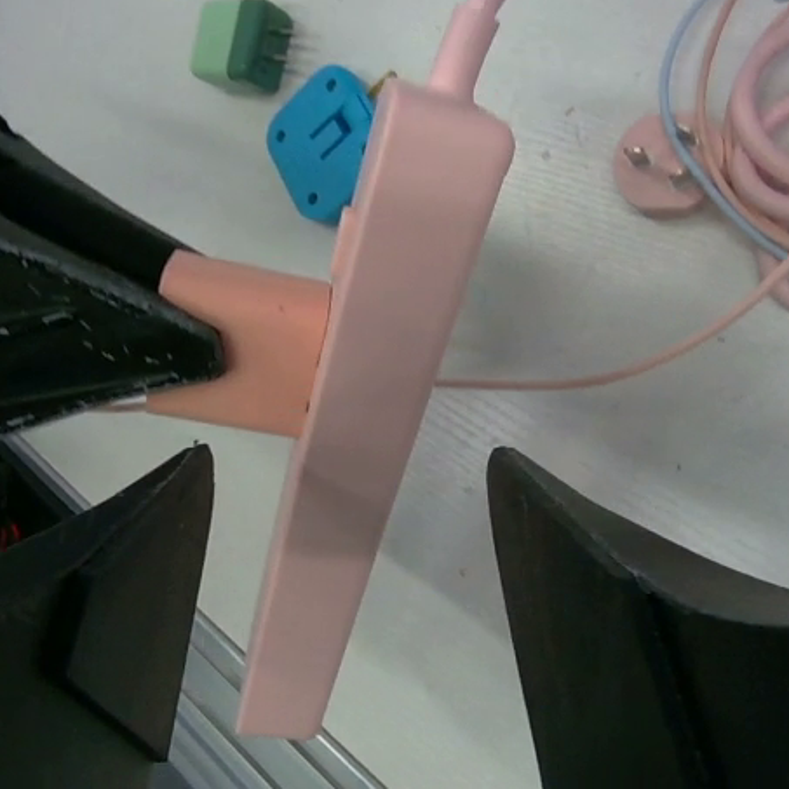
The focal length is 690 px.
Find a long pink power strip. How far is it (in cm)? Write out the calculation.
Position in the image: (331, 363)
Opposite edges: (169, 266), (441, 358)
Size in pixels = √((441 − 169)² + (358 − 266)²) = 287 px
True size ≈ 7.0 cm
Distance = focal length × true size / size in pixels = 690 × 7.0 / 287 = 16.8 cm
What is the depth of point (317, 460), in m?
0.17
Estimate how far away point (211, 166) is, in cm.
38.7
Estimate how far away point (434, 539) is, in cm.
30.7
